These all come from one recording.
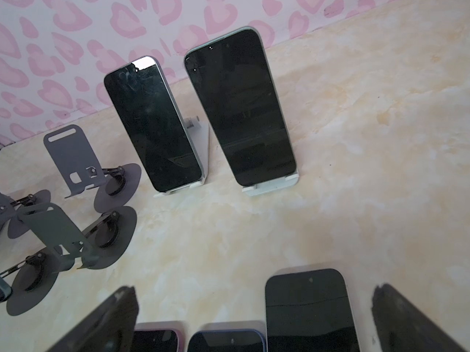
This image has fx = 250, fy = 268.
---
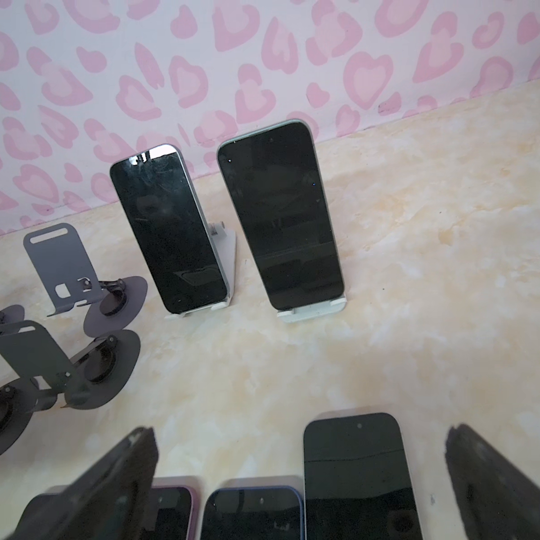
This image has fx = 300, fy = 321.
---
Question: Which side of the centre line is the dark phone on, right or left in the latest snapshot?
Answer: right

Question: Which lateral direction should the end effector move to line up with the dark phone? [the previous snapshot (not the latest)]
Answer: right

